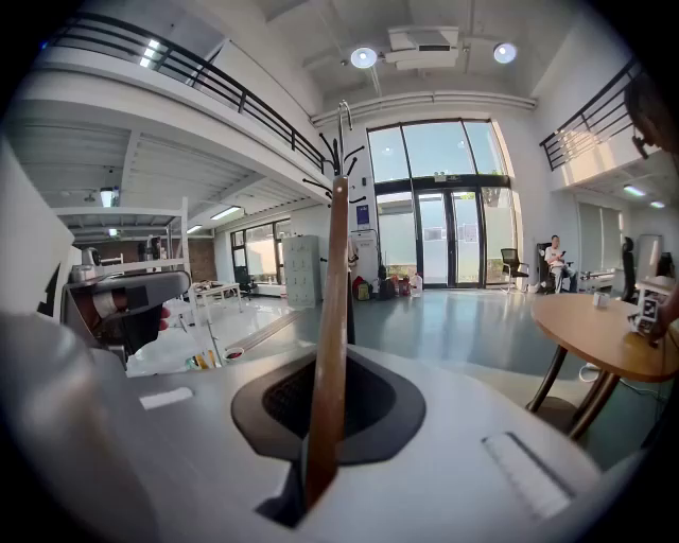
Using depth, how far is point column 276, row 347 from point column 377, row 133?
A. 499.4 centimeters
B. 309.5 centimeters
A.

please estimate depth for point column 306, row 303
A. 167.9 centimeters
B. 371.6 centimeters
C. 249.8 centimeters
B.

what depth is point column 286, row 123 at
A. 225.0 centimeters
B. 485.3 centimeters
A.

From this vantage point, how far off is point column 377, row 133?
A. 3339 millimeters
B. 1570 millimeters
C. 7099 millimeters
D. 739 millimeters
A.

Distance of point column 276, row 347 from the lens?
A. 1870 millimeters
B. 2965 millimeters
A.

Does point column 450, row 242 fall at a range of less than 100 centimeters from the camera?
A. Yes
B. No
B.

